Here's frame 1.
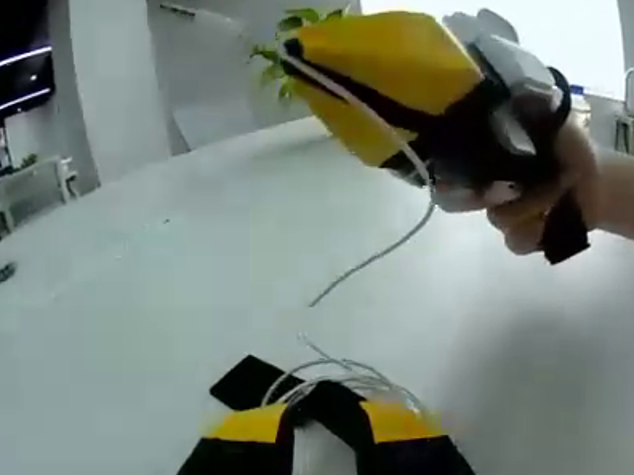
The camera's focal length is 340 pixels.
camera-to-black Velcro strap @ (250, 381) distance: 17 cm
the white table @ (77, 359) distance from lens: 19 cm
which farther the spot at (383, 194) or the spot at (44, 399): the spot at (383, 194)
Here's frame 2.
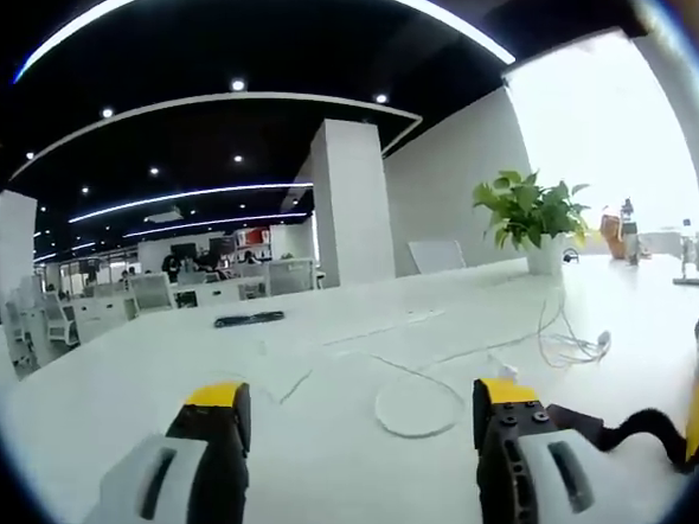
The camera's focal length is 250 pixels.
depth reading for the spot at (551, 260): 58 cm
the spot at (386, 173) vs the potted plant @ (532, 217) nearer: the potted plant @ (532, 217)
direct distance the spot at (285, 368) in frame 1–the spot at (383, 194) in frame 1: 28 cm
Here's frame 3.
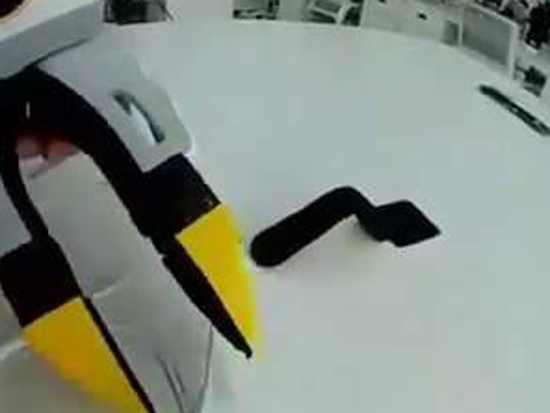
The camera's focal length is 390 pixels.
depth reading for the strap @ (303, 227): 21 cm
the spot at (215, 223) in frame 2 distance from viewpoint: 488 cm
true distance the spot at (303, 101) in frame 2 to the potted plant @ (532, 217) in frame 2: 296 cm
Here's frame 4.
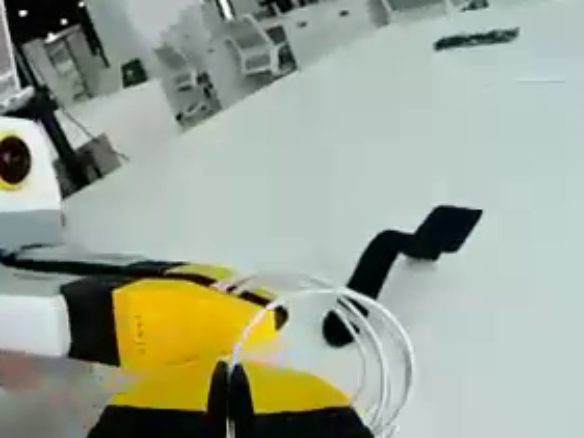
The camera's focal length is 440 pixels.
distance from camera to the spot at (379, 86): 62 cm
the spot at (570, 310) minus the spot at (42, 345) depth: 6 cm
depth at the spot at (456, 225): 27 cm
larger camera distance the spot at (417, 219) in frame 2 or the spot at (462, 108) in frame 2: the spot at (417, 219) in frame 2
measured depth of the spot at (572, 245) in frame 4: 21 cm
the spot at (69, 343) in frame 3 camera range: 11 cm
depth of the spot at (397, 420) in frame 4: 17 cm
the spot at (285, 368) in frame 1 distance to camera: 18 cm
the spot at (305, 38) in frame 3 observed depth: 64 cm
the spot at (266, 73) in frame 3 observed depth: 44 cm
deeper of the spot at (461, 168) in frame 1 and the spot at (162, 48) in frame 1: the spot at (162, 48) in frame 1
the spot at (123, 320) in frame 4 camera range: 12 cm
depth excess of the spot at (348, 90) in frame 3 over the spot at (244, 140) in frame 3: 14 cm
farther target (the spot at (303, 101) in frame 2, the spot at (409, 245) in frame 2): the spot at (303, 101) in frame 2
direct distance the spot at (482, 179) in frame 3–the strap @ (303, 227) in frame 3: 23 cm
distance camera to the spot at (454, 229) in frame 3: 26 cm
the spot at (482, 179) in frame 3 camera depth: 33 cm
